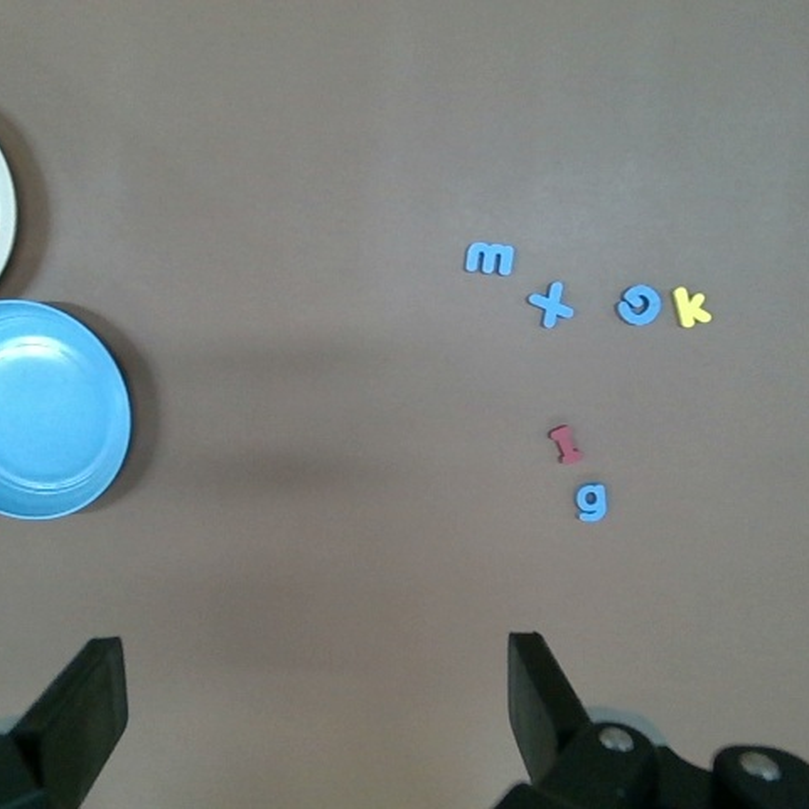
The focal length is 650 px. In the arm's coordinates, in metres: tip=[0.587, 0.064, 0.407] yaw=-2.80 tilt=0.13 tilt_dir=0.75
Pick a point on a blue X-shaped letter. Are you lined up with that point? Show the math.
Blue X-shaped letter: pixel (550, 302)
Spot straight below the gripper: (400, 397)
Error right in the picture ≈ 0.125 m
Error up in the picture ≈ 0.080 m
Picture right, in the arm's axes = (cos(yaw), sin(yaw)) = (cos(-2.80), sin(-2.80)) = (-0.942, -0.335)
Picture up, in the arm's axes = (-sin(yaw), cos(yaw)) = (0.335, -0.942)
Move = error right × picture right + error up × picture up = 0.125 × (-0.942, -0.335) + 0.080 × (0.335, -0.942) = (-0.091, -0.117) m
New position = tip + move = (0.587, 0.064) + (-0.091, -0.117) = (0.496, -0.053) m
Length of the move = √((-0.091)² + (-0.117)²) = 0.148 m
Lined up (within 0.02 m)? 0.148 ≥ 0.02, so no
